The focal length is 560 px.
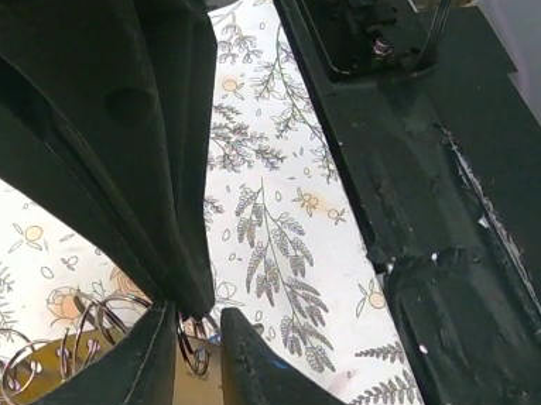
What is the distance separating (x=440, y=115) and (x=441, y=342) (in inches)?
5.57

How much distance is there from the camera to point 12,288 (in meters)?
0.26

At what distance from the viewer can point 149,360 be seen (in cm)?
9.7

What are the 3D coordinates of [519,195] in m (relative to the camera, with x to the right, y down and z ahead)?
(0.132, -0.003, 0.314)

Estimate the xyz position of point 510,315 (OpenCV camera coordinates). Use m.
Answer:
(0.114, 0.055, 0.276)

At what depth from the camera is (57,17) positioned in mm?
72

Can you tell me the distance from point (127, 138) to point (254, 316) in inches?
6.89

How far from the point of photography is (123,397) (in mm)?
80

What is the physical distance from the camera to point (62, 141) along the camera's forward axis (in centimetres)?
10.0

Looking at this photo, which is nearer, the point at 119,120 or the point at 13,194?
the point at 119,120

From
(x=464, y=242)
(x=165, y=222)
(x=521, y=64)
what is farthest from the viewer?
(x=521, y=64)

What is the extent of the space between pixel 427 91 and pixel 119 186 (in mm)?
283

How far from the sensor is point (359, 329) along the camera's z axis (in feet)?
0.86

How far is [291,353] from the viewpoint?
254mm

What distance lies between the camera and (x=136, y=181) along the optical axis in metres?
0.11

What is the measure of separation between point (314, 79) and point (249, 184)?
0.09 m

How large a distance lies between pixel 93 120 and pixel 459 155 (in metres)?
0.27

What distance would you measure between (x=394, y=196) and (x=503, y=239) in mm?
58

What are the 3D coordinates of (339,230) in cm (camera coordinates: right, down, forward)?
(3.5, 1.5, 29.4)

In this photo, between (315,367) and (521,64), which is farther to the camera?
(521,64)

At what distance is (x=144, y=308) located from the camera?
26.0 cm

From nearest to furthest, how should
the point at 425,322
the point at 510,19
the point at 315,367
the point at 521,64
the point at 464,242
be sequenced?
the point at 315,367 < the point at 425,322 < the point at 464,242 < the point at 521,64 < the point at 510,19

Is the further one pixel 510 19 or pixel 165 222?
pixel 510 19
